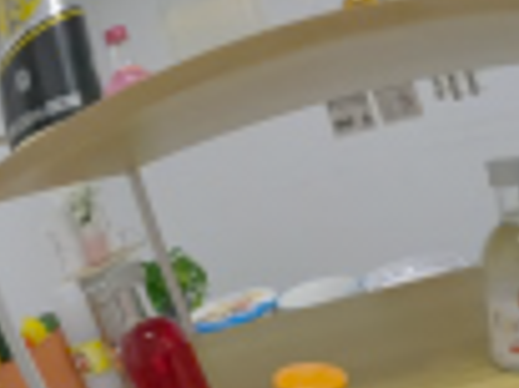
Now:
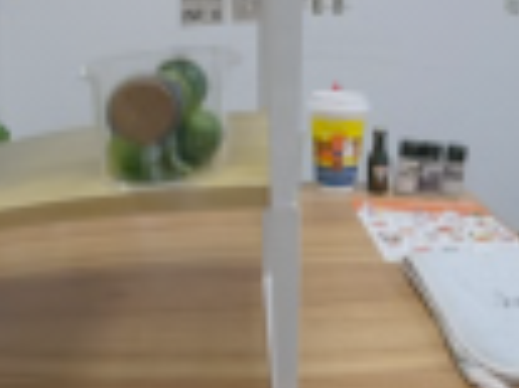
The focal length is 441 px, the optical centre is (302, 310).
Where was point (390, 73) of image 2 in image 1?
out of view
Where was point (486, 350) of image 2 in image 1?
out of view
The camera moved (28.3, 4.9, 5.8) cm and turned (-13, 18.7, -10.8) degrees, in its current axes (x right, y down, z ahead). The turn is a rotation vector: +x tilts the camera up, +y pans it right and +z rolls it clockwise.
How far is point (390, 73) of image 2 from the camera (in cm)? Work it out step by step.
In image 1: out of view, so can't triangulate
Depth ≈ 178.2 cm
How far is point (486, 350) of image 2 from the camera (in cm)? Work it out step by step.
In image 1: out of view, so can't triangulate
Depth ≈ 30.7 cm
